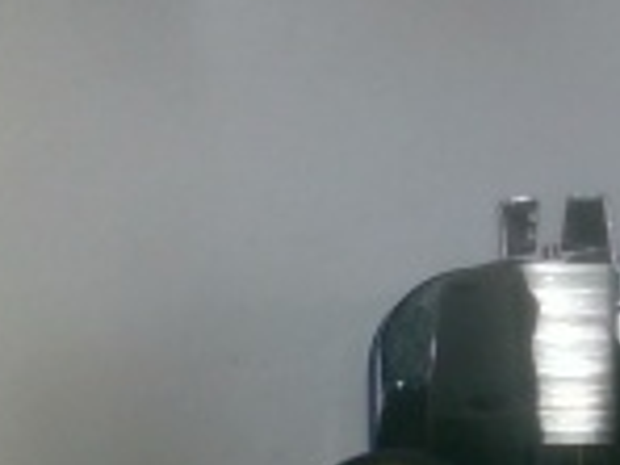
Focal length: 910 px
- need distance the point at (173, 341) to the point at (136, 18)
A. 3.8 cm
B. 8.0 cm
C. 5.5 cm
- B
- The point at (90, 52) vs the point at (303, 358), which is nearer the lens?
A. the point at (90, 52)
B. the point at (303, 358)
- B
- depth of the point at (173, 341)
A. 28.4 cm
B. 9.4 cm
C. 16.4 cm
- C
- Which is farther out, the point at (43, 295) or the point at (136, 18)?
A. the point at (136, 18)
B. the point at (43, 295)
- A
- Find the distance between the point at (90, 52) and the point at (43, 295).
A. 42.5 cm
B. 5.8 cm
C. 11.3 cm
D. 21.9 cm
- B
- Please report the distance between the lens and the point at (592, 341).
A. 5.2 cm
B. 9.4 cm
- B
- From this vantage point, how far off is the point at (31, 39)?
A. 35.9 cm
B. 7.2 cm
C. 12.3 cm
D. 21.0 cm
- D
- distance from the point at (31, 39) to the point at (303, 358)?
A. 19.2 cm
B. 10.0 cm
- B
